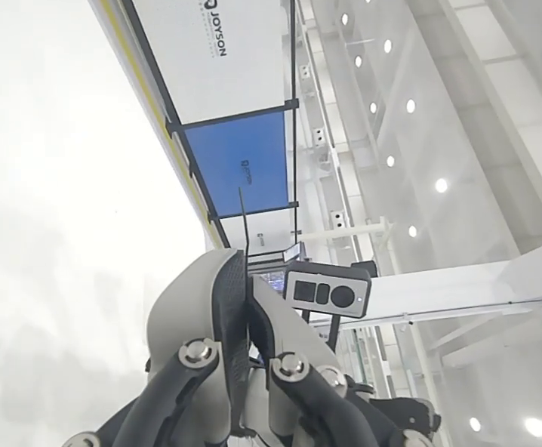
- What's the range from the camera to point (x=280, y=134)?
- 2.78 metres
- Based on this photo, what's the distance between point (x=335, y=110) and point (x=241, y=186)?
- 3.09 metres
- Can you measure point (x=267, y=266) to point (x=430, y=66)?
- 3.12 metres
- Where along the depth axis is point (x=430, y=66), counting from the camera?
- 4.57 metres
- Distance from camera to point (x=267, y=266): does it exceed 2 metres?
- Yep
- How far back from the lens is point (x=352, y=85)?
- 5.71 metres
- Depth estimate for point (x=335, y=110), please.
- 5.63 metres
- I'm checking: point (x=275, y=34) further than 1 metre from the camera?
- Yep
